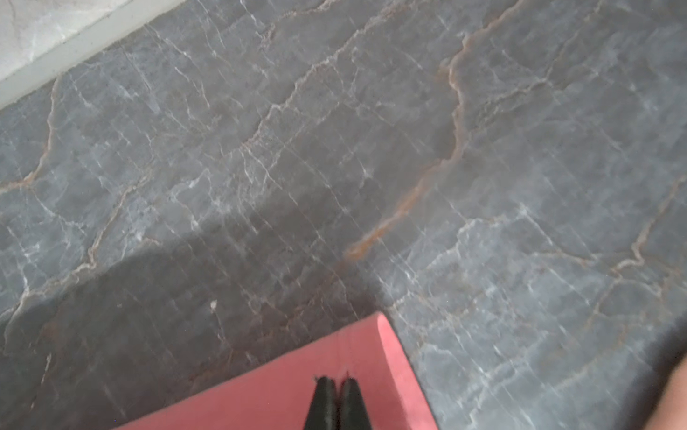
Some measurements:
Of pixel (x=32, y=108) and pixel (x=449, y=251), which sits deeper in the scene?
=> Pixel (x=32, y=108)
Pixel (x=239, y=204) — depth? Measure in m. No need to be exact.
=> 0.17 metres
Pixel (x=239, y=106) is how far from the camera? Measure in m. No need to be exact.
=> 0.18 metres
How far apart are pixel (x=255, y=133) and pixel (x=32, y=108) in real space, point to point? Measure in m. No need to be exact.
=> 0.15 metres
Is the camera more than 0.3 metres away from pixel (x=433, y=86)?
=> No
